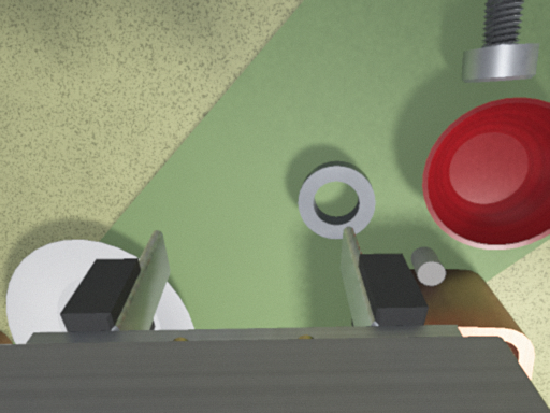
the roll of tape @ (x=330, y=222) sideways correction ... right by 1.9 inches
gripper-frame up/down to the cap @ (x=428, y=266) ... down by 2.8 inches
the bowl @ (x=492, y=174) lateral position vs fingertips ... right by 6.1 inches
